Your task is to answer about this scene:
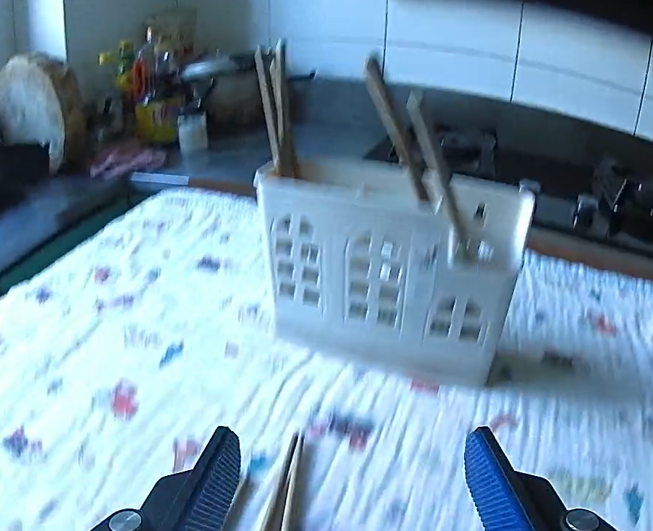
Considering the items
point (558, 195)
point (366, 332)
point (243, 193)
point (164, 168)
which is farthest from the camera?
point (164, 168)

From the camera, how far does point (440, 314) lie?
1.000 ft

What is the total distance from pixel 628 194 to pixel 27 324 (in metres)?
0.963

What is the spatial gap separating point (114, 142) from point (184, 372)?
30.87 inches

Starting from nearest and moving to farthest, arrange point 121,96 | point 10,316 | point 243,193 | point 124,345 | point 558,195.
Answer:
point 124,345
point 10,316
point 243,193
point 558,195
point 121,96

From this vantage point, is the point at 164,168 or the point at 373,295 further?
the point at 164,168

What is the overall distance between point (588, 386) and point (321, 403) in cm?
22.9

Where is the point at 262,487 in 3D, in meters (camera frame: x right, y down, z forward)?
(-0.042, 0.137, 0.252)

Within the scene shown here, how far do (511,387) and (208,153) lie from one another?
2.613 feet

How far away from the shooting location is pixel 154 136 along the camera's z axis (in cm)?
94.4

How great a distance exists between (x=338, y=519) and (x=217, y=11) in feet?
4.354

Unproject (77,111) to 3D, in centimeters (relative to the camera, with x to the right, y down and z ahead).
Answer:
(-52.0, -33.9, 79.6)

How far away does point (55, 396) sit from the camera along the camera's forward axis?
0.312 metres

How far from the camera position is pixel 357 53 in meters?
1.078

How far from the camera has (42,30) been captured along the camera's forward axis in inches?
33.70

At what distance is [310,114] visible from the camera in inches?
46.19

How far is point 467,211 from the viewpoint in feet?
1.054

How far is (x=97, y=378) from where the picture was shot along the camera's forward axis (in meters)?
0.333

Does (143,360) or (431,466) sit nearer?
(431,466)

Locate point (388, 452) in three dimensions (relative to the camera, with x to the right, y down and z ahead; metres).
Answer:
(0.041, 0.123, 0.275)

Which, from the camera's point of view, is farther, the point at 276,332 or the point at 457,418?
the point at 276,332

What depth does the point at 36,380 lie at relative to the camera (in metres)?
0.327

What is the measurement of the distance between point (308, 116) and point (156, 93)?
427 mm
